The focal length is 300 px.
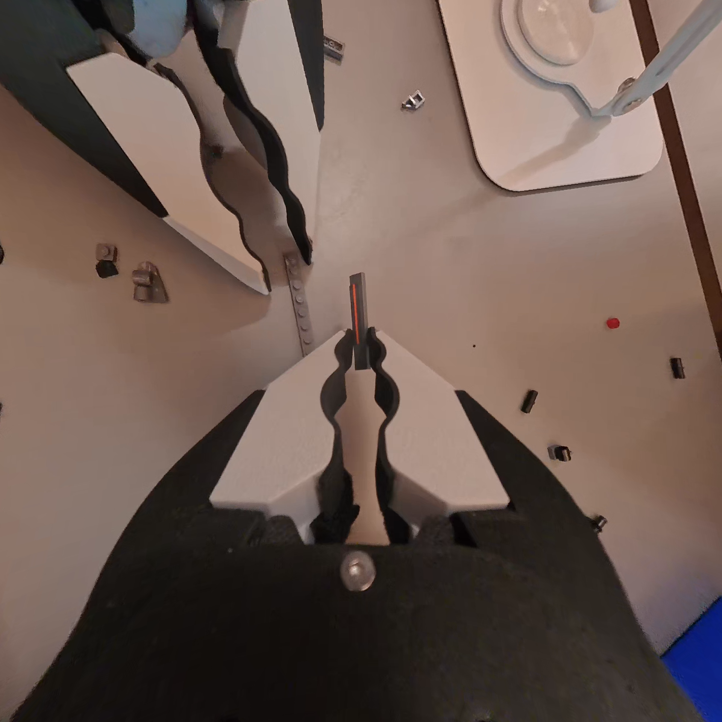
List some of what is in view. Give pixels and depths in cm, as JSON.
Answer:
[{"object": "plate", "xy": [299, 304], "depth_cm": 17.9}, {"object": "tabletop", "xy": [449, 254], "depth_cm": 20.2}]

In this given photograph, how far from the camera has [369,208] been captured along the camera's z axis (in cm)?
19.2

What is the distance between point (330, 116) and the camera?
190 millimetres

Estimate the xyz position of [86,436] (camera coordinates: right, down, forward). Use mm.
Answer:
(-139, 38, 154)

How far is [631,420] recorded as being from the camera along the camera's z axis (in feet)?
0.735

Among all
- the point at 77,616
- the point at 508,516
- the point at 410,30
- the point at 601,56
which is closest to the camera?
the point at 508,516

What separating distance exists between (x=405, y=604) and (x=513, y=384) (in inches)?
7.43

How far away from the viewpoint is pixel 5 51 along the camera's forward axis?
71mm

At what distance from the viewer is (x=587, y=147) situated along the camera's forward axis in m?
0.226

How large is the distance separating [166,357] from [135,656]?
150mm

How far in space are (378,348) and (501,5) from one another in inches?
10.75

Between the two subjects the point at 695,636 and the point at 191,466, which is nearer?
the point at 191,466

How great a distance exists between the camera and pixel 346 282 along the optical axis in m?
0.187

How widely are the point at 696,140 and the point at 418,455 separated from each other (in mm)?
384

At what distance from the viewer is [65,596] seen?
0.484 feet

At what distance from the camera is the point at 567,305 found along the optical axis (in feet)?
0.717

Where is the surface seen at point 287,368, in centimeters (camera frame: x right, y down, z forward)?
(-4.3, 0.4, 17.6)

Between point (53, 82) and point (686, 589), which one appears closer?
point (53, 82)
